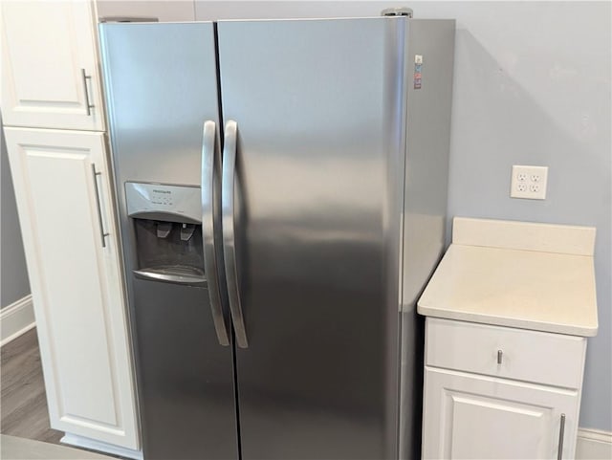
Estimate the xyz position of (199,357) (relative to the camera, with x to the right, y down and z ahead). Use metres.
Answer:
(-0.32, 0.38, 1.92)

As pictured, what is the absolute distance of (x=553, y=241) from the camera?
7.01 ft

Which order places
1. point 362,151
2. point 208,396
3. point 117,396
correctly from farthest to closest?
1. point 117,396
2. point 208,396
3. point 362,151

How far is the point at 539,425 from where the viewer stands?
175cm

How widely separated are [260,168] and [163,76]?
36 cm

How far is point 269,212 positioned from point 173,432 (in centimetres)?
84

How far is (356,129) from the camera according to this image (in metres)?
1.54

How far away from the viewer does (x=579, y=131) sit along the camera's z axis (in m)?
2.05

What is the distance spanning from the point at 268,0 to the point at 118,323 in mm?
1250

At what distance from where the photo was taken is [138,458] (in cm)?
239

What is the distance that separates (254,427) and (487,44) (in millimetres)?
1395

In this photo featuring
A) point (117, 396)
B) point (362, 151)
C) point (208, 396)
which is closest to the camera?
point (362, 151)

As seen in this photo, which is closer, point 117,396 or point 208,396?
point 208,396

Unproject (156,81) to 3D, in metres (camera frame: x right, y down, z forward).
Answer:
(-0.40, -0.39, 1.72)

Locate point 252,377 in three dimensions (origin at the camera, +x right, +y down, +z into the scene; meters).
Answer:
(-0.15, 0.42, 1.86)

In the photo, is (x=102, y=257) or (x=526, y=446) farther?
(x=102, y=257)

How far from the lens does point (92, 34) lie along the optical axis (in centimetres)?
190

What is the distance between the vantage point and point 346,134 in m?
1.55

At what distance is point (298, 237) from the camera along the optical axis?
168 cm

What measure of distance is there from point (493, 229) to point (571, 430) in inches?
28.6

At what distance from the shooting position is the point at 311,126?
158 centimetres

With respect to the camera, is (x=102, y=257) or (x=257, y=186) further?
(x=102, y=257)

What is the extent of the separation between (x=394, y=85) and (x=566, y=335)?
775mm
